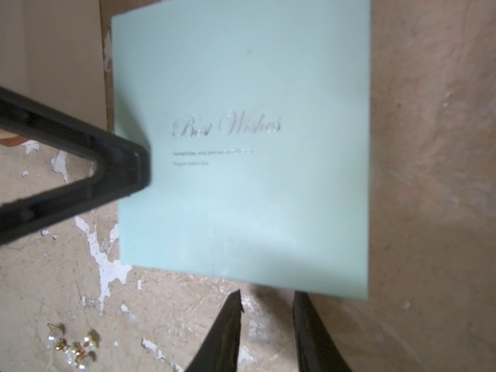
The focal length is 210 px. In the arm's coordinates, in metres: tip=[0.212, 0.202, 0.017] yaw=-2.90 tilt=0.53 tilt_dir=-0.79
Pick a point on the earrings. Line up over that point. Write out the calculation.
Earrings: pixel (72, 346)
Going straight down, the gripper lands at: (272, 293)
Gap right in the image ≈ -0.148 m
Gap up in the image ≈ -0.059 m
Image right, in the arm's axes = (cos(yaw), sin(yaw)) = (cos(-2.90), sin(-2.90)) = (-0.971, -0.239)
Image up, in the arm's axes = (-sin(yaw), cos(yaw)) = (0.239, -0.971)
Move = gap right * image right + gap up * image up = -0.148 * (-0.971, -0.239) + (-0.059) * (0.239, -0.971) = (0.130, 0.093) m
Goal = tip + move = (0.212, 0.202) + (0.130, 0.093) = (0.342, 0.295) m
Distance to move = sqrt(0.130^2 + 0.093^2) = 0.160 m
Lined up already (within 0.02 m)? 0.160 >= 0.02, so no
